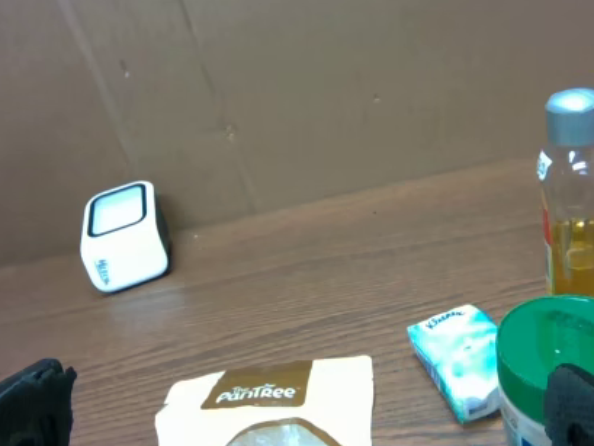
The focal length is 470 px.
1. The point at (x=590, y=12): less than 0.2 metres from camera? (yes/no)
no
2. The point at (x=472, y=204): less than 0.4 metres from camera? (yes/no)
no
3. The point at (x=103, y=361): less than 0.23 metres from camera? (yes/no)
no
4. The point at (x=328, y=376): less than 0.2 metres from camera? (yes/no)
no
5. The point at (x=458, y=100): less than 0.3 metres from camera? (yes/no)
no
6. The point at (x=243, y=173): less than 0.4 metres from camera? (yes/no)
no
